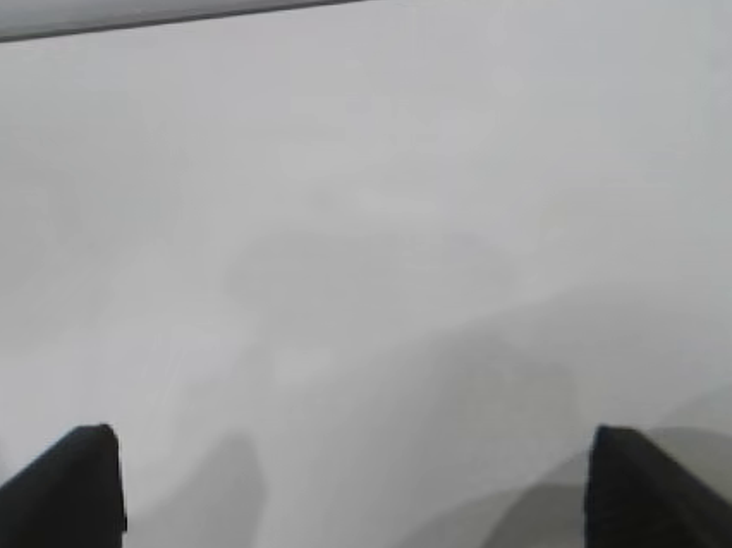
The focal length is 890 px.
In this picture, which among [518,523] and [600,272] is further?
[600,272]

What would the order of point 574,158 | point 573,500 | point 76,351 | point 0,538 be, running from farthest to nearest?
point 574,158 → point 573,500 → point 76,351 → point 0,538

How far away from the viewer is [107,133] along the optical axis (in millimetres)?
275

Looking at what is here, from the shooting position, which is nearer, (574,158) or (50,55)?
(50,55)

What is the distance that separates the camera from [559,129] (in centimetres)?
35.1

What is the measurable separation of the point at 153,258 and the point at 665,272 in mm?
198

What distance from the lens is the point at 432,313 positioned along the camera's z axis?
0.302m

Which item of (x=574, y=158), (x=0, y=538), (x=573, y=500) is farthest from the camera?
(x=574, y=158)

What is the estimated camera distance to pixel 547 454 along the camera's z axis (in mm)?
301

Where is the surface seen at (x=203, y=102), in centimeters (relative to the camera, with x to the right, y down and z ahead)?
(-5.3, -5.6, 29.2)

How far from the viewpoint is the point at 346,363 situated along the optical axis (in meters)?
0.283

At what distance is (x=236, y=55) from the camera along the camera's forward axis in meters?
0.302

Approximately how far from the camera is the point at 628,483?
10.7 cm

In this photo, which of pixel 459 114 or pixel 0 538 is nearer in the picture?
pixel 0 538

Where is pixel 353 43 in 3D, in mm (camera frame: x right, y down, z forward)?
(-5, -84, 323)

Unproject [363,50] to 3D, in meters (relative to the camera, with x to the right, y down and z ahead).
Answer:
(-0.001, -0.081, 0.324)

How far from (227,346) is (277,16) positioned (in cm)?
12.2

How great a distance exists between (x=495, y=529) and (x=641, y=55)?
21.5 cm

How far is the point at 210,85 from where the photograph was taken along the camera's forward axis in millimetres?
295

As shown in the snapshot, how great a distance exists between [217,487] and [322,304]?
67 mm

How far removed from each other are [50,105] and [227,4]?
0.077 meters

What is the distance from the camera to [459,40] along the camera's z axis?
1.129ft

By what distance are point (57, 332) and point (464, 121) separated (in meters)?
0.167
